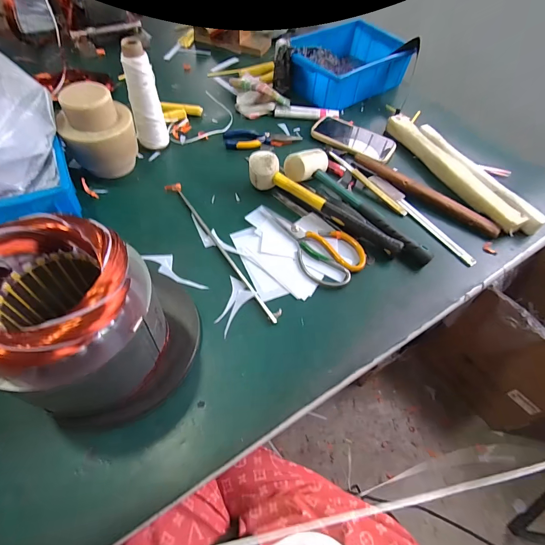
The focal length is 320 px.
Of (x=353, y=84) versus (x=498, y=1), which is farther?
(x=498, y=1)

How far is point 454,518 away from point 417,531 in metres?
0.12

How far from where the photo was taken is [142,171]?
1.898 feet

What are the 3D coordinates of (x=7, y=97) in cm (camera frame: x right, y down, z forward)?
(-34.6, -22.9, 41.8)

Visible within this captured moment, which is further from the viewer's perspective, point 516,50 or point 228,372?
point 516,50

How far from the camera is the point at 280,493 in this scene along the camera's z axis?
45.7cm

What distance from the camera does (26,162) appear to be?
0.45 meters

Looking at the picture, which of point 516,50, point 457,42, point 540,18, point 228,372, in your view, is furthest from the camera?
point 457,42

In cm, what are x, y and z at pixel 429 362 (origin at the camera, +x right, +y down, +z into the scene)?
(56.7, 32.5, 115.3)

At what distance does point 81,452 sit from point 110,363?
0.14m

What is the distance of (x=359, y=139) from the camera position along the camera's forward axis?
27.30 inches

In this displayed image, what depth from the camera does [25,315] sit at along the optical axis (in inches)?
11.63

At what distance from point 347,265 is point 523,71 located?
127.6 cm

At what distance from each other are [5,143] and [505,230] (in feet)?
2.51

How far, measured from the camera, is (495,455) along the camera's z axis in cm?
106.3

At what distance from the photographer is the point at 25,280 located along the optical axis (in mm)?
292

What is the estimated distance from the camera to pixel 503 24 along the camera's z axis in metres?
1.13

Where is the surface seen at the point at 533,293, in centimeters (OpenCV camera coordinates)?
(92.9, 7.4, 113.5)

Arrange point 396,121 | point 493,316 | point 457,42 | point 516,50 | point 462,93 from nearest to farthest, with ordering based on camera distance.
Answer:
point 396,121 → point 493,316 → point 516,50 → point 457,42 → point 462,93

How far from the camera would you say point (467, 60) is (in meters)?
1.31

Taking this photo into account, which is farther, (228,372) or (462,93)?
(462,93)

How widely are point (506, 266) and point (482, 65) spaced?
1.21 metres

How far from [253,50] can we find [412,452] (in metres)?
1.31
